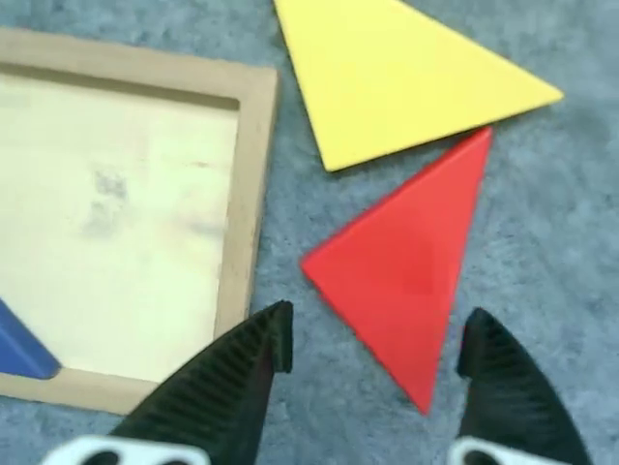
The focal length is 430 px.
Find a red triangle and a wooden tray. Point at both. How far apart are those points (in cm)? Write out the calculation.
Red triangle: at (388, 270), depth ≈ 13.6 cm
Wooden tray: at (133, 149), depth ≈ 13.5 cm
Offset in the image plane ≈ 8.7 cm
Depth offset = 13.6 − 13.5 = 0.1 cm
Straight-line distance = √(offset in the image plane² + depth offset²) = √(8.7² + 0.1²) = 8.7 cm
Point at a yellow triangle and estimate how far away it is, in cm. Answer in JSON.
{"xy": [392, 81], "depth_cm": 12.1}
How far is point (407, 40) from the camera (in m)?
0.119
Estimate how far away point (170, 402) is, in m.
0.084
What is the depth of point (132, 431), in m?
0.077
